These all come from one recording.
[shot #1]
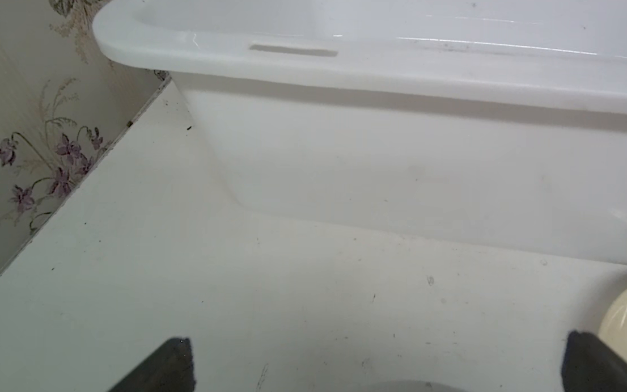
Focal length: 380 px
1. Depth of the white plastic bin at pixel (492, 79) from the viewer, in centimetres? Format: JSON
{"result_cm": 12.7}
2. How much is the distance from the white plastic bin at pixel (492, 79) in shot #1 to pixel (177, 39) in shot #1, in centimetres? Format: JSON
{"result_cm": 13.1}
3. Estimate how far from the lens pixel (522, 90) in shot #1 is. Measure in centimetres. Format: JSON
{"result_cm": 12.4}
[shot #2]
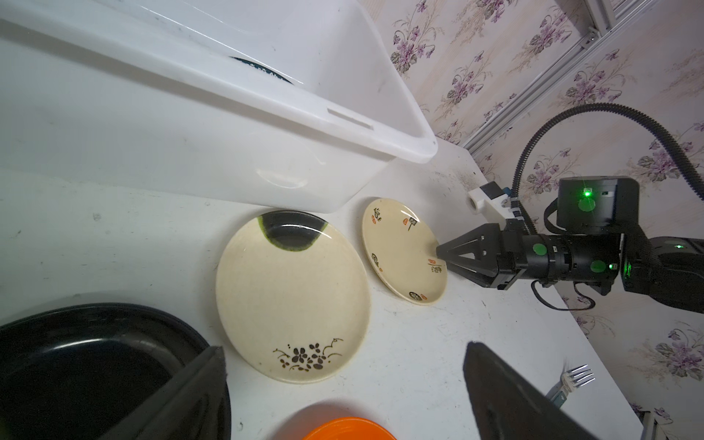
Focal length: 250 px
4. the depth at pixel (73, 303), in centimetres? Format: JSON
{"result_cm": 15.7}
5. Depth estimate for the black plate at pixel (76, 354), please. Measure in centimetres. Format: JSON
{"result_cm": 14.0}
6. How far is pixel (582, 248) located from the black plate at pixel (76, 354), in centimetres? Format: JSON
{"result_cm": 47.3}
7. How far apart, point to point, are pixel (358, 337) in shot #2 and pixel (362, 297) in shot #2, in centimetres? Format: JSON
{"result_cm": 4.0}
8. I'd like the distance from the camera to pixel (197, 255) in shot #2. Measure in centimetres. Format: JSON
{"result_cm": 21.0}
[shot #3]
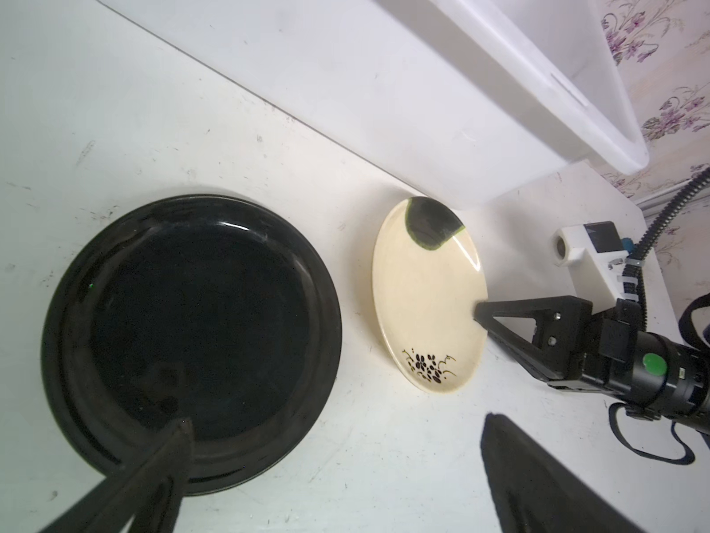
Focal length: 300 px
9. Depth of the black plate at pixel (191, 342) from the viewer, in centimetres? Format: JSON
{"result_cm": 16.4}
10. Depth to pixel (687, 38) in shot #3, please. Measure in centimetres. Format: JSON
{"result_cm": 47.0}
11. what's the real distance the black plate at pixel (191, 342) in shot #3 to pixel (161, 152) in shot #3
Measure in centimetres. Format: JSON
{"result_cm": 11.6}
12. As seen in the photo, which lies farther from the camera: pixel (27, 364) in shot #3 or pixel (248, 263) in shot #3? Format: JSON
{"result": "pixel (248, 263) in shot #3"}
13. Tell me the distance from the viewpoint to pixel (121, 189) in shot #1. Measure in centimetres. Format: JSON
{"result_cm": 33.2}
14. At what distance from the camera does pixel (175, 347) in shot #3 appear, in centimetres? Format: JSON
{"result_cm": 15.9}
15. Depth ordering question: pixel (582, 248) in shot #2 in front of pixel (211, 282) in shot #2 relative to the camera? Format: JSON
{"result": false}
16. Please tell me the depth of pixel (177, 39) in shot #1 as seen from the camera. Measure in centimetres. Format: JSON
{"result_cm": 16.8}
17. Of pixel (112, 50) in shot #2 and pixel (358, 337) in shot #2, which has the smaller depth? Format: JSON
{"result": "pixel (112, 50) in shot #2"}
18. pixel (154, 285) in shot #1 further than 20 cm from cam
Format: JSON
{"result": true}
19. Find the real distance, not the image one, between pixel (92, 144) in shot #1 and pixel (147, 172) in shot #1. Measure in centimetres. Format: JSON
{"result_cm": 13.2}
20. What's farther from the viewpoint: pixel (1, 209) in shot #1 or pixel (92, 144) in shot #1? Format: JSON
{"result": "pixel (92, 144) in shot #1"}
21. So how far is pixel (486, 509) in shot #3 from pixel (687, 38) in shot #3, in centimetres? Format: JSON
{"result_cm": 67.5}
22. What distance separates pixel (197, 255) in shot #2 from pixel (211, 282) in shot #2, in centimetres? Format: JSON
{"result_cm": 2.5}
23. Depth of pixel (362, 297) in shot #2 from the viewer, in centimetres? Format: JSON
{"result_cm": 26.4}
